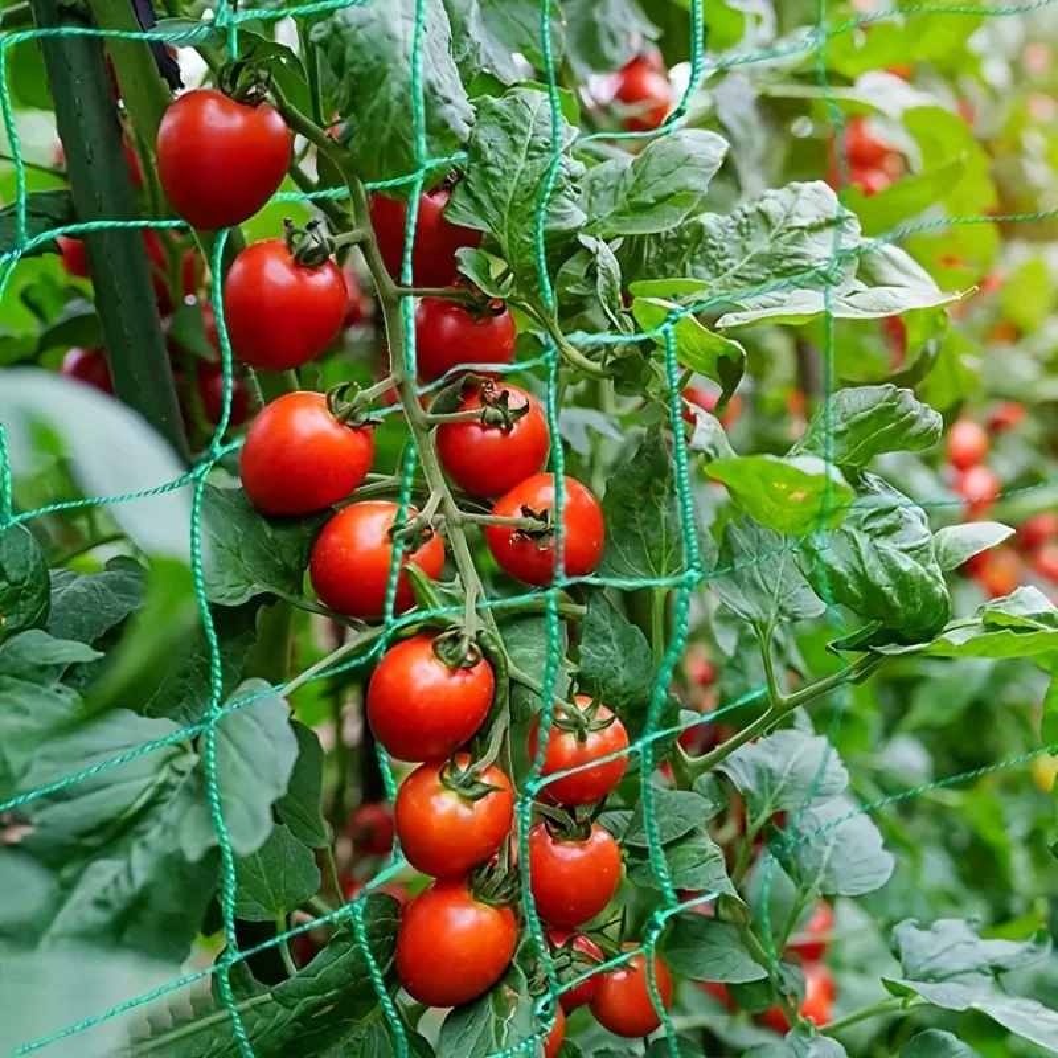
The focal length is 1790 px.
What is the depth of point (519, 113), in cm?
42.7
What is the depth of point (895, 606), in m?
0.438
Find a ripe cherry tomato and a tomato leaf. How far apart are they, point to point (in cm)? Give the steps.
Ripe cherry tomato: at (220, 158), depth: about 40.6 cm
Tomato leaf: at (519, 180), depth: about 42.6 cm
Difference in the image plane: about 6.8 cm
Depth difference = 42.6 - 40.6 = 2.0 cm
Distance = sqrt(difference in the image plane^2 + depth difference^2) = sqrt(6.8^2 + 2.0^2) = 7.1 cm
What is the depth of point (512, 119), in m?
0.428
